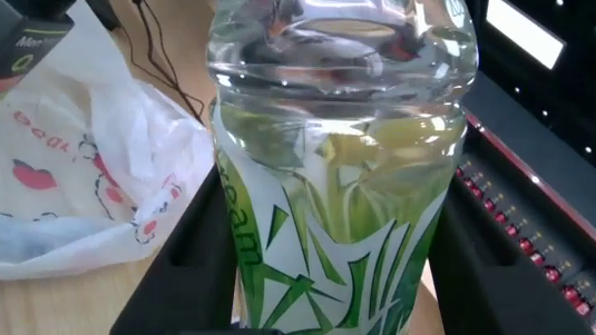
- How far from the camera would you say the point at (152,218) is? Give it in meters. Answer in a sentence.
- The z-distance from the camera to the point at (152,218) is 0.258m.
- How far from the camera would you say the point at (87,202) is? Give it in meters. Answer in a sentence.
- The z-distance from the camera to the point at (87,202) is 0.264m.
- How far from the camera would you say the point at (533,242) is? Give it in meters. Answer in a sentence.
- The z-distance from the camera to the point at (533,242) is 1.724m.
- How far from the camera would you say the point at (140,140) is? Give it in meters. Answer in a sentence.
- The z-distance from the camera to the point at (140,140) is 0.333m.
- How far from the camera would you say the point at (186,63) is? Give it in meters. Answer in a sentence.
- The z-distance from the camera to the point at (186,63) is 0.715m.
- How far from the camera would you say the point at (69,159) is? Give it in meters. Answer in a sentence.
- The z-distance from the camera to the point at (69,159) is 0.283m.
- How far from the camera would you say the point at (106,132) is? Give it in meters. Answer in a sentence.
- From the viewpoint of this photo, the point at (106,132) is 0.328m away.
